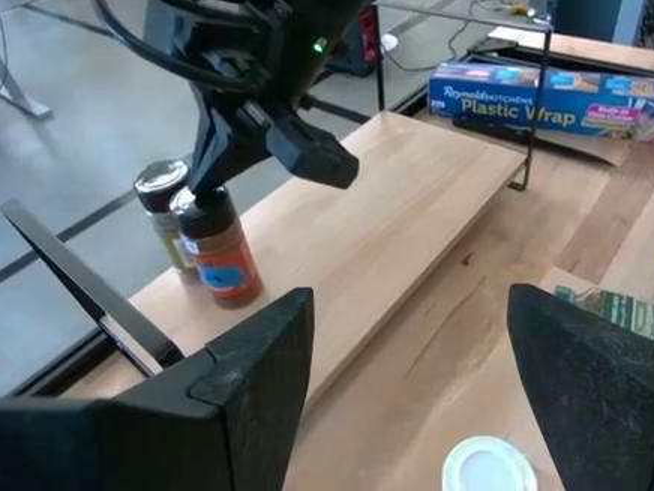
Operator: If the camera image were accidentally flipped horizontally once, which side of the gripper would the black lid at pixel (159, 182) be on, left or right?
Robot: right
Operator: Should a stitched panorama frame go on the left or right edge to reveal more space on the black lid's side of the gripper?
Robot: left
